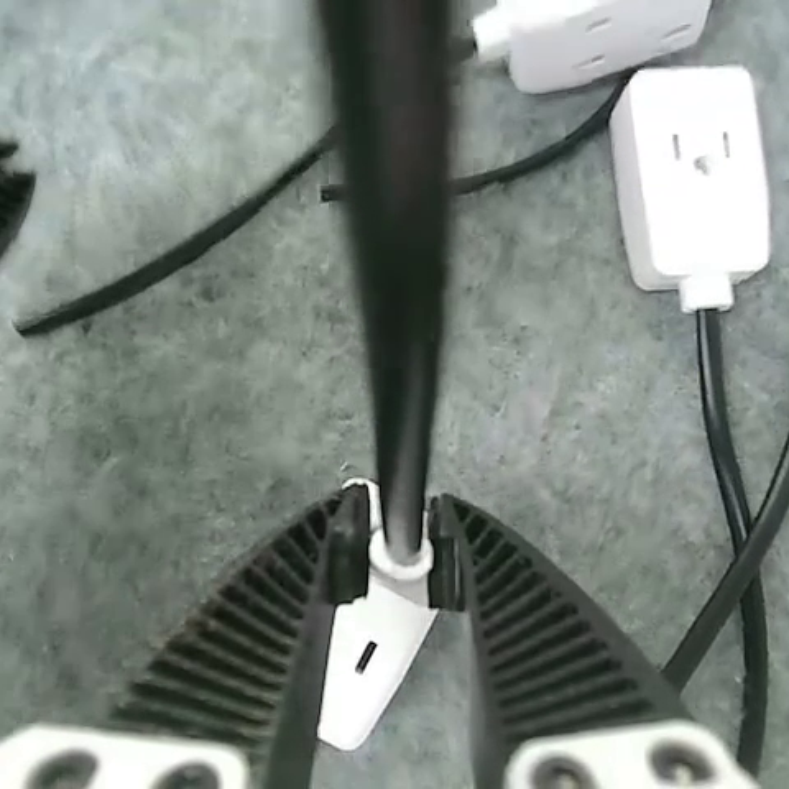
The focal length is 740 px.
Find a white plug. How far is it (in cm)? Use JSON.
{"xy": [687, 140], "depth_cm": 18.9}
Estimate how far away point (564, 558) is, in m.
0.186
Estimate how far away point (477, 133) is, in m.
0.210
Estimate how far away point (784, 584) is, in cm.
18.5
